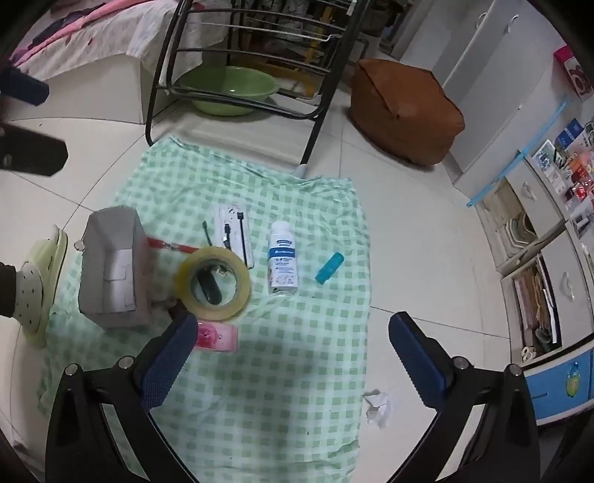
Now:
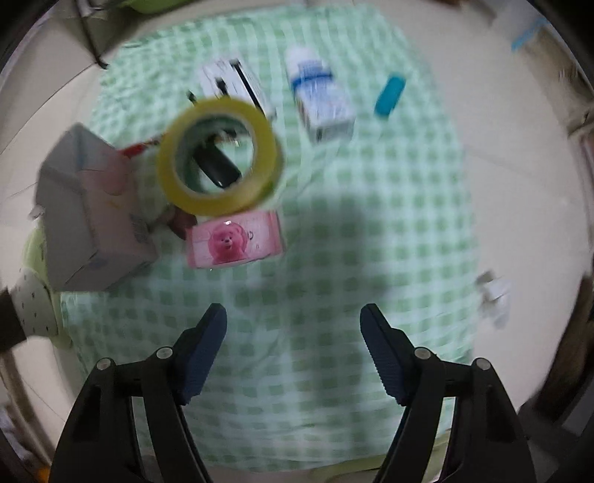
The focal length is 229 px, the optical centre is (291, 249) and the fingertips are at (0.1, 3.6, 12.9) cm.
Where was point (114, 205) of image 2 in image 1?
[142, 282]
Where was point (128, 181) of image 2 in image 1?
[149, 265]
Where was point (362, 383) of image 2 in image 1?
[270, 445]
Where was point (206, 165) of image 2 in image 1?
[203, 283]
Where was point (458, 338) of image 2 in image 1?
[343, 430]
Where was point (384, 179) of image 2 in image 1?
[307, 324]
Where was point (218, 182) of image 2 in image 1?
[207, 297]
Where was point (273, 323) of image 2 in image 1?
[218, 391]
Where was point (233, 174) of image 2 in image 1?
[218, 297]
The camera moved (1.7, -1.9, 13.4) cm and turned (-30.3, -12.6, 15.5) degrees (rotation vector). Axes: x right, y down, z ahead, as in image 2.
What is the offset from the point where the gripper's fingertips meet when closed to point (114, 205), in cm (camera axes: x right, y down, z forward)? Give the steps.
Match in image 1: (142, 282)
Lens distortion: too large to triangulate
Depth by eye ~ 15.5 cm
Right of the camera ~ -15.8 cm
Down from the camera ~ -3.9 cm
From the fingertips = (right, down, depth) - fingertips = (-15.8, -3.9, 15.5) - (0.1, 3.6, 12.9) = (-15.9, -7.5, 2.6) cm
If I closed now, would that point be between the fingertips? no
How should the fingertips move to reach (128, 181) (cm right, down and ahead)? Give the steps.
Match in image 1: (149, 265)
Lens distortion: too large to triangulate
Depth by eye ~ 19.6 cm
Right of the camera ~ -18.0 cm
Down from the camera ~ -7.6 cm
From the fingertips = (right, down, depth) - fingertips = (-18.0, -7.6, 19.6) - (0.1, 3.6, 12.9) = (-18.1, -11.2, 6.7) cm
If I closed now, would that point be between the fingertips? no
